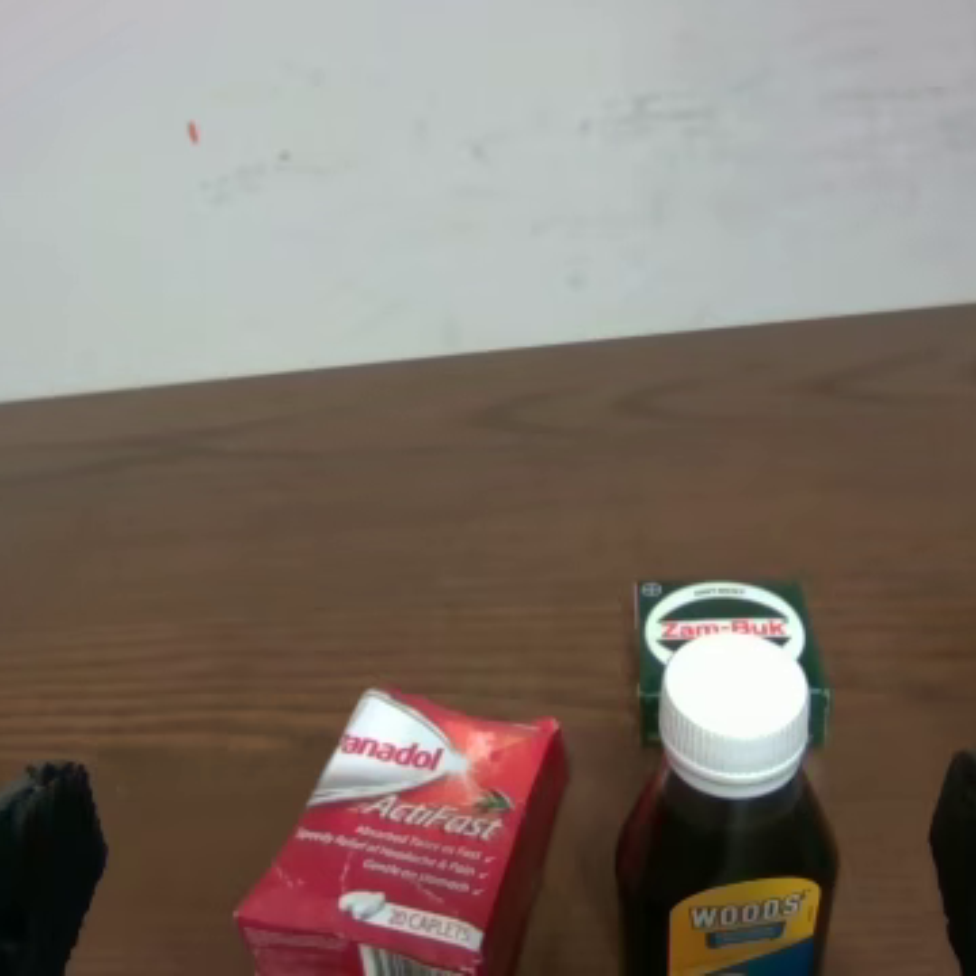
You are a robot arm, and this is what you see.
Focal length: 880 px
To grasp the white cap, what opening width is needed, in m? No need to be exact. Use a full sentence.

To fit around the white cap, the fingers should spread 0.03 metres.

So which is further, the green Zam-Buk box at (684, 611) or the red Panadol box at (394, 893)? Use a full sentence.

In this photo, of the green Zam-Buk box at (684, 611) and the red Panadol box at (394, 893), the more distant one is the green Zam-Buk box.

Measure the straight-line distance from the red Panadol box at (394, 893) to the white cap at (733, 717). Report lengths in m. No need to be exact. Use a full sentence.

A string stretched from the red Panadol box at (394, 893) to the white cap at (733, 717) would measure 0.11 metres.

